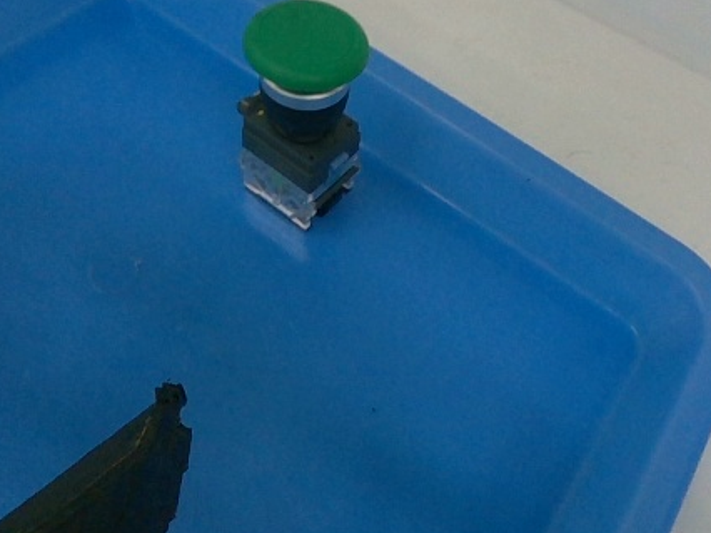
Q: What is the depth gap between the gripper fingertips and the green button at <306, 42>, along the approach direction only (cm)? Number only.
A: 13.1
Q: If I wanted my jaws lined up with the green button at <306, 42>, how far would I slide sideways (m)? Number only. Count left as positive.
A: +0.039
